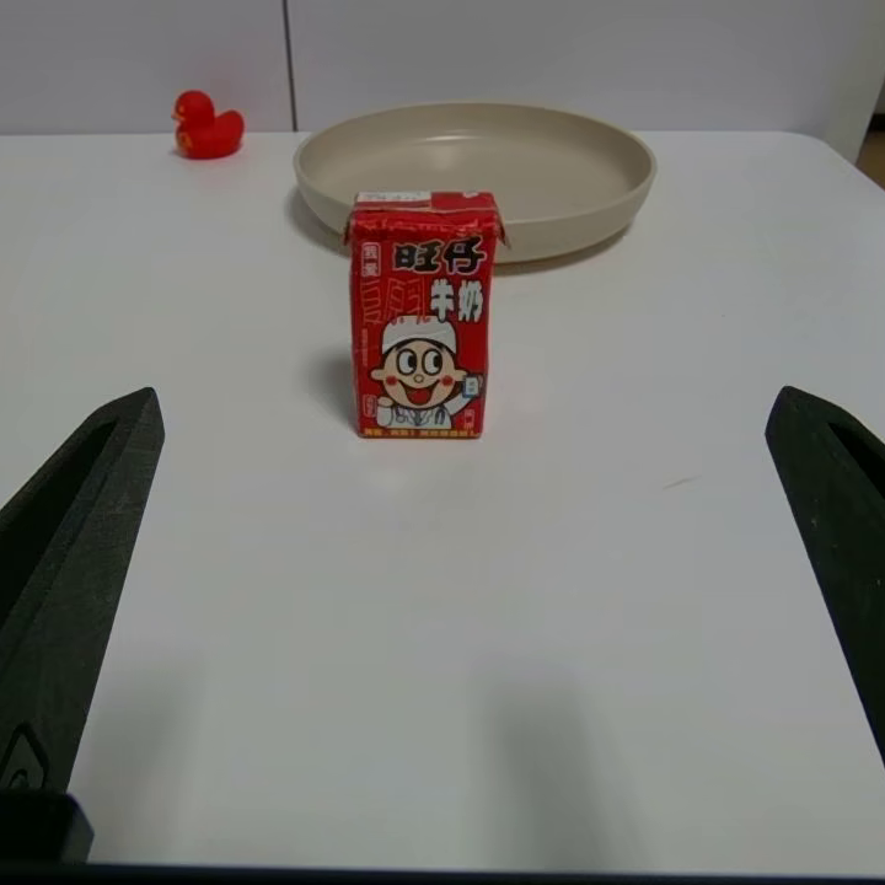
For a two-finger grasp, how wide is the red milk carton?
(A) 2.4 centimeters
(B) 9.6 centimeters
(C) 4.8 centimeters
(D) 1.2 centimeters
C
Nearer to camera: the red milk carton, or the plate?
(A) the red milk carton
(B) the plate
A
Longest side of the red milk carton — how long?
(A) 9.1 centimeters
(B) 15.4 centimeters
A
